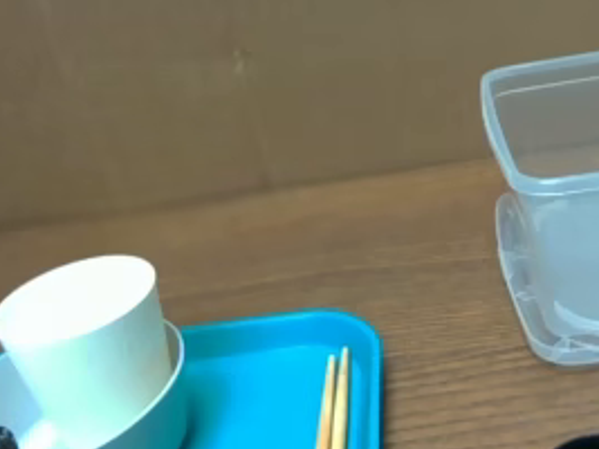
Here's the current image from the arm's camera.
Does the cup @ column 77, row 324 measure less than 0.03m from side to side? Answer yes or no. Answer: No.
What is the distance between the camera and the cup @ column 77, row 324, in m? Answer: 0.343m.
